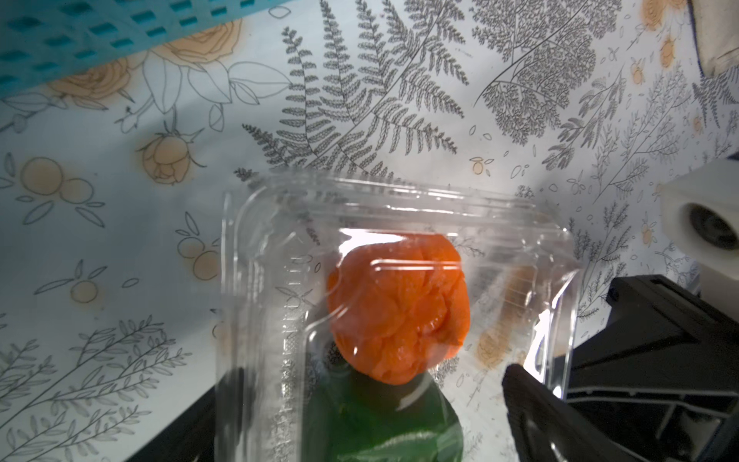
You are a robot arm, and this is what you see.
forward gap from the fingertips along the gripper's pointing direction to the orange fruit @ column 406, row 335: 0.011 m
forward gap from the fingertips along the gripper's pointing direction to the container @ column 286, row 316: 0.030 m
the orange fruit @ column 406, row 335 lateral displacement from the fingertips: Right 0.013 m
